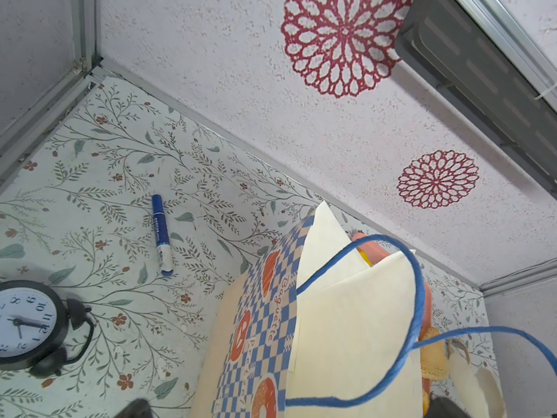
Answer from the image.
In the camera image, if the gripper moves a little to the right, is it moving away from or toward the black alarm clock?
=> Away from
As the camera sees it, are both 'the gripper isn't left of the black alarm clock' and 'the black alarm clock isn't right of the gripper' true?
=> Yes
